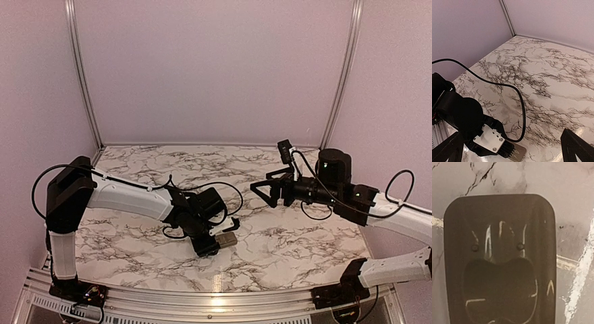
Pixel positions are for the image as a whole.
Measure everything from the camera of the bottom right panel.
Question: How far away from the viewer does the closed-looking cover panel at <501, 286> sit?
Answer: around 68 millimetres

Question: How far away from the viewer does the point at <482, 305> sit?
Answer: around 68 millimetres

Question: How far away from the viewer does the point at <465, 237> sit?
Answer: around 70 millimetres

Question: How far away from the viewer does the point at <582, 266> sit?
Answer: around 92 millimetres

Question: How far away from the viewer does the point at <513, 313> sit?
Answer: around 68 millimetres

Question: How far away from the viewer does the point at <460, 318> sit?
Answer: around 69 millimetres

